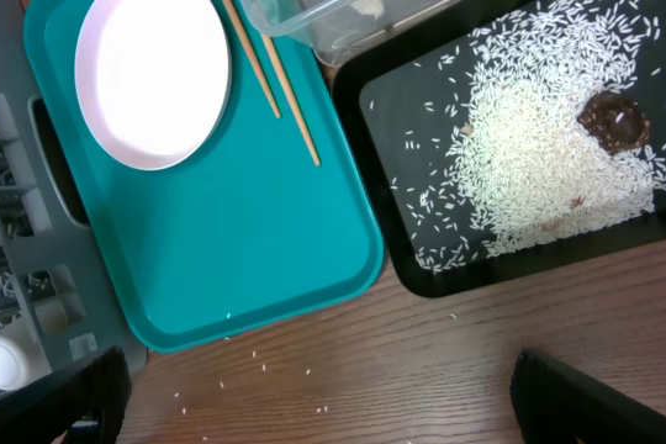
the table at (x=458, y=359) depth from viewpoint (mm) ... 330
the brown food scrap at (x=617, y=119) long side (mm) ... 43
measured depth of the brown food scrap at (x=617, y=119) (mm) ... 266
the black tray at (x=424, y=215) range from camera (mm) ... 323
